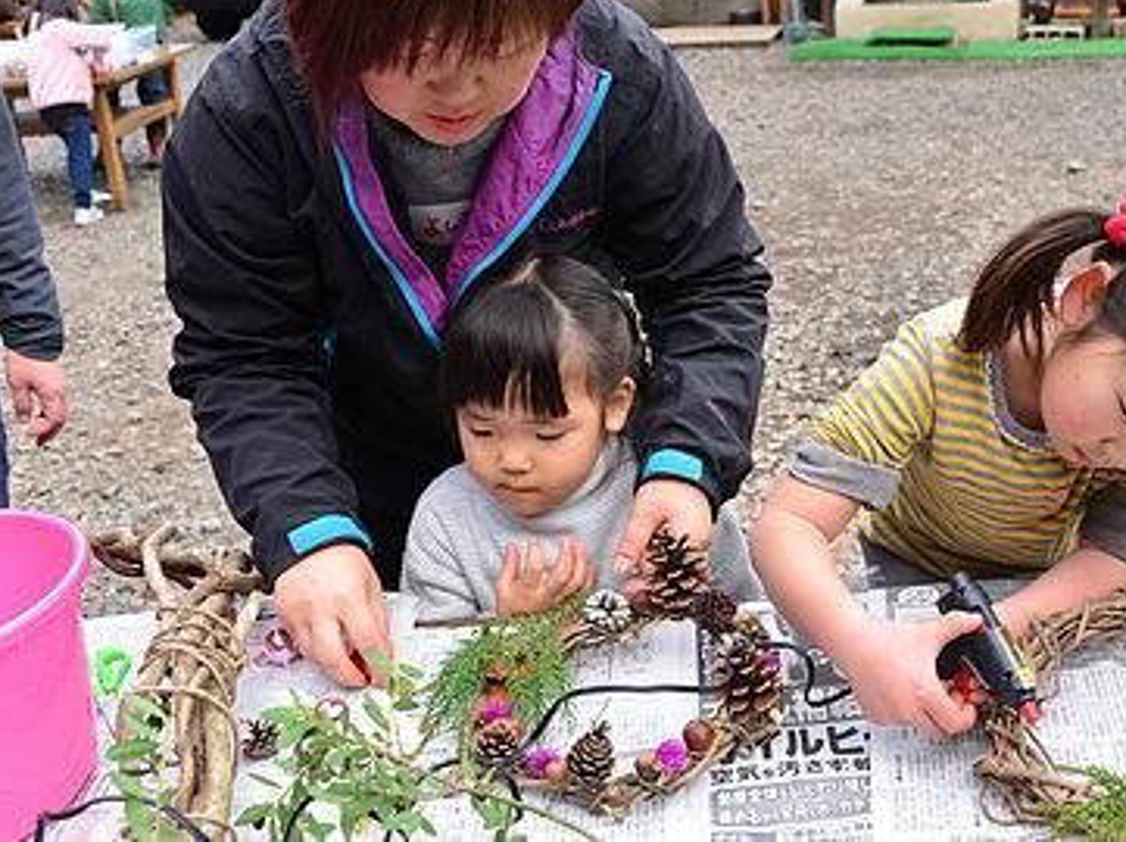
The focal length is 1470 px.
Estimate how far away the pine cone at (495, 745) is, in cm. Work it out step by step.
Opposite edges: (474, 740), (523, 740)
True span ≈ 4.5 cm
Span in pixels = 523 − 474 = 49 px
Distance from the camera = focal length × true span ÷ span in pixels = 1470 × 4.5 ÷ 49 = 135.0 cm
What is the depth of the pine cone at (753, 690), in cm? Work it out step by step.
Opposite edges: (751, 638), (746, 745)
True span ≈ 10.1 cm
Span in pixels = √((751 − 746)² + (745 − 638)²) = 107 px
Distance from the camera = focal length × true span ÷ span in pixels = 1470 × 10.1 ÷ 107 = 138.8 cm
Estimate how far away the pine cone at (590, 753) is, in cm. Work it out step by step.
Opposite edges: (594, 725), (594, 794)
True span ≈ 6.0 cm
Span in pixels = 794 − 725 = 69 px
Distance from the camera = focal length × true span ÷ span in pixels = 1470 × 6.0 ÷ 69 = 127.8 cm
